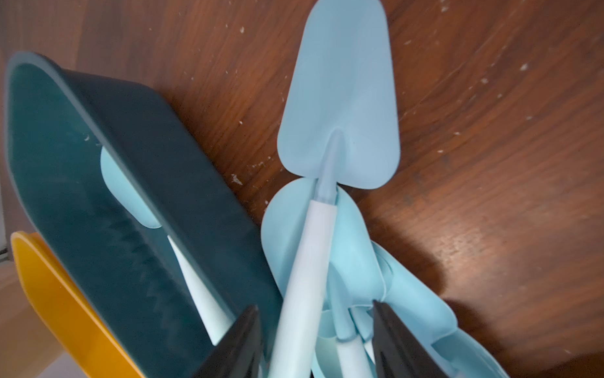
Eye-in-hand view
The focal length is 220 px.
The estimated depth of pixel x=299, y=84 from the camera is 14 centimetres.
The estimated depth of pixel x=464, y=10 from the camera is 10 centimetres.
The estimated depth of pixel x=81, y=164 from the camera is 21 centimetres.
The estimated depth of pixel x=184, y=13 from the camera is 17 centimetres.
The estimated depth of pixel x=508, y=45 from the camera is 10 centimetres.
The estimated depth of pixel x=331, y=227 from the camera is 13 centimetres.
